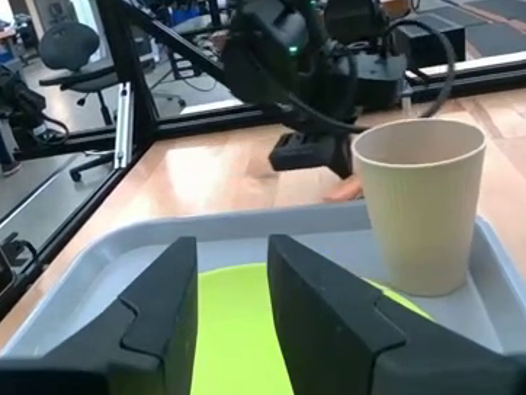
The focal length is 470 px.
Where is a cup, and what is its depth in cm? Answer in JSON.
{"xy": [436, 188], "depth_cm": 27.3}
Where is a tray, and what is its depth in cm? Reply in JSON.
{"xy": [491, 311], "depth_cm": 29.6}
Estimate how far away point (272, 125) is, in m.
0.758
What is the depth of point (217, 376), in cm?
29.8
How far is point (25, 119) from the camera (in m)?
0.879
